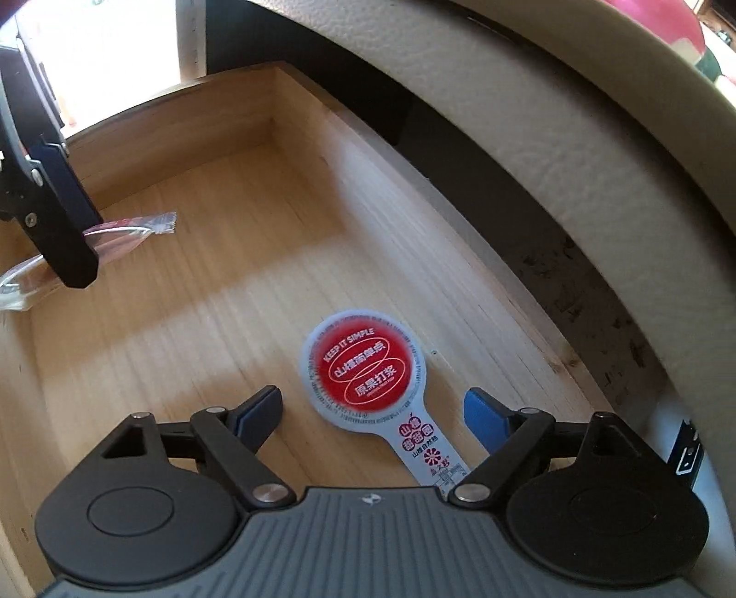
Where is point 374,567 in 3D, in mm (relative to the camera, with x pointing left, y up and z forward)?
(-2, -36, 41)

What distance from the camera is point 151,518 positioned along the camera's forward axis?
0.145 feet

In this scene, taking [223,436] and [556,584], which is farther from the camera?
[223,436]

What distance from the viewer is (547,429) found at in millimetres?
80

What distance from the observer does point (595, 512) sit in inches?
1.74

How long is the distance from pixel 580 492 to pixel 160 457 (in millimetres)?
90

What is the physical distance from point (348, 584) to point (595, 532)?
0.04 metres

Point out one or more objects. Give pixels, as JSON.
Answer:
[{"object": "red round lollipop-shaped packet", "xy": [365, 373]}]

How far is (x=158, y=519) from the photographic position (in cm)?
4.5

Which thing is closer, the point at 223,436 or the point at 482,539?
the point at 482,539

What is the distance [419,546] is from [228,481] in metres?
0.04

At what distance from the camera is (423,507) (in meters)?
0.06

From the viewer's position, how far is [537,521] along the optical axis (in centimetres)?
4.6

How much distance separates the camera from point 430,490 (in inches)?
2.33

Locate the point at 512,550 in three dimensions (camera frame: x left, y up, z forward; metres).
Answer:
(-0.024, -0.037, 0.041)

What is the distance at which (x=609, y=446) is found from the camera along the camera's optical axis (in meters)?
0.07

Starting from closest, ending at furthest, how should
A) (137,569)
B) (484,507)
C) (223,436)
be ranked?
(137,569)
(484,507)
(223,436)

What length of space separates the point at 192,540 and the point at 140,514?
0.01m
